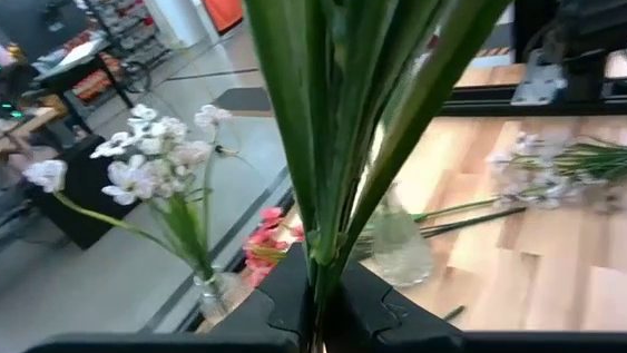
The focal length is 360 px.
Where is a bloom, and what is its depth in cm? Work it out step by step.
Location: (46, 173)
Edges: (25, 176), (64, 176)
Apparent size = 64 - 25 = 39 px
Real size: about 2.9 cm
Depth = focal length * real size / apparent size = 360 * 2.9 / 39 = 26.8 cm
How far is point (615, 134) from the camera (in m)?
0.486
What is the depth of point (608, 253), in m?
0.376
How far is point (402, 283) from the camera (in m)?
0.432
